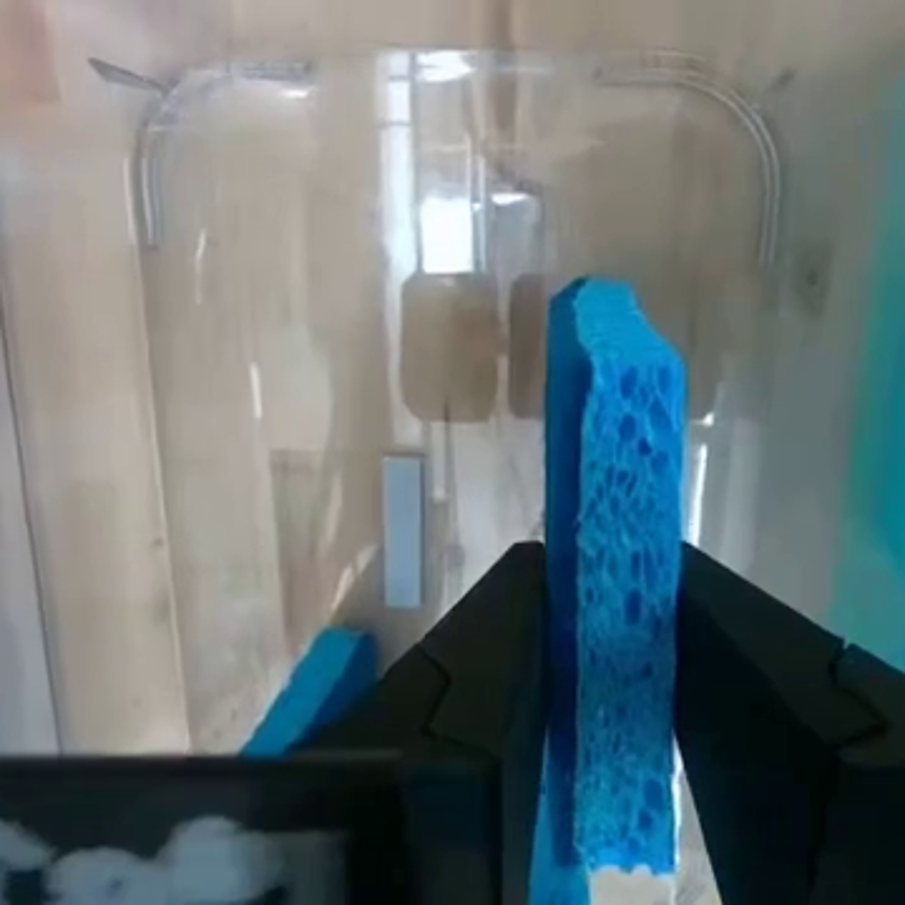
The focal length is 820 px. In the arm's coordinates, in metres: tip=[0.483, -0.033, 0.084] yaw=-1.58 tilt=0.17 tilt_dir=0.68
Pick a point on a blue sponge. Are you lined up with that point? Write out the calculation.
Blue sponge: at (607, 504)
Spot straight below the gripper: (621, 586)
Error right in the picture ≈ -0.002 m
Error up in the picture ≈ 0.018 m
Picture right, in the arm's axes = (cos(yaw), sin(yaw)) = (cos(-1.58), sin(-1.58)) = (-0.009, -1.000)
Picture up, in the arm's axes = (-sin(yaw), cos(yaw)) = (1.000, -0.009)
Move = error right × picture right + error up × picture up = -0.002 × (-0.009, -1.000) + 0.018 × (1.000, -0.009) = (0.018, 0.002) m
Goal = tip + move = (0.483, -0.033) + (0.018, 0.002) = (0.501, -0.031) m
Distance to move = √(0.018² + 0.002²) = 0.018 m
Lined up (within 0.02 m)? 0.018 < 0.02, so yes
